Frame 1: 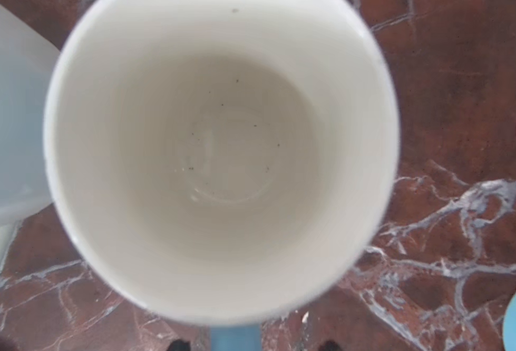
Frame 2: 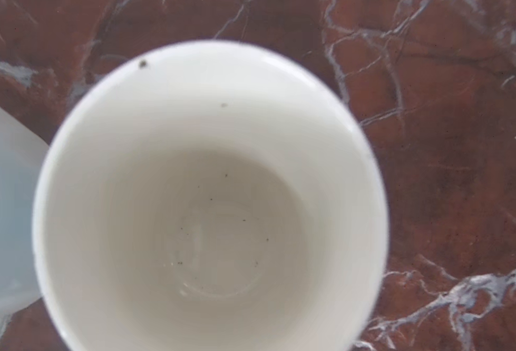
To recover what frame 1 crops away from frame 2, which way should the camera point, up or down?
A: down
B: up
B
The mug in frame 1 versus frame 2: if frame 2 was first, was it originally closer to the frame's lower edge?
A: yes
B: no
A
